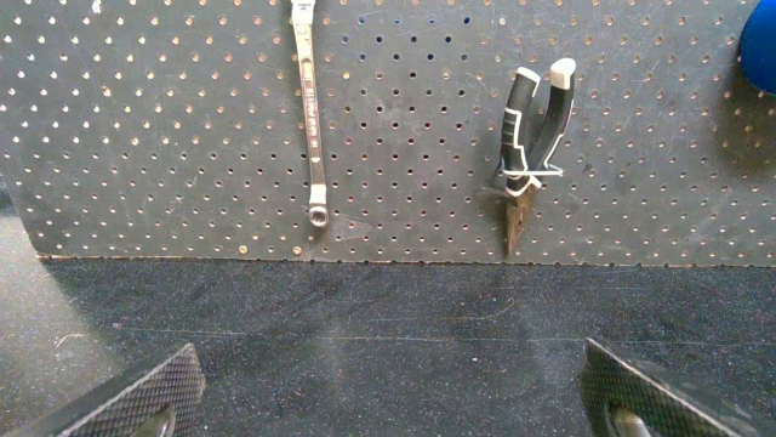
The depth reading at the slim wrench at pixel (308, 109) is 306mm.
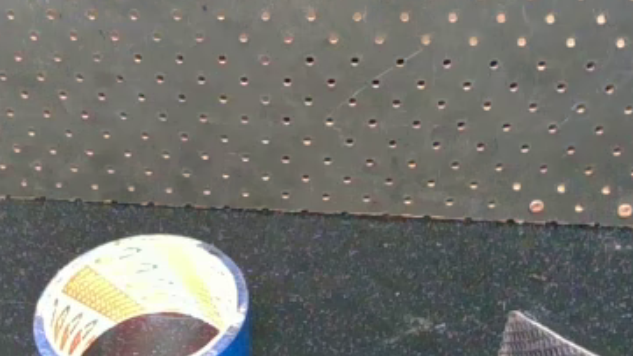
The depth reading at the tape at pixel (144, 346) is 288mm.
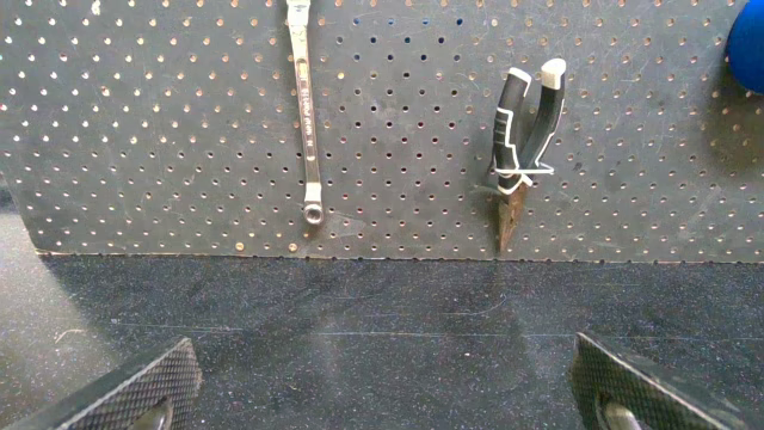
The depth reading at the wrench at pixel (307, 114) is 310mm.
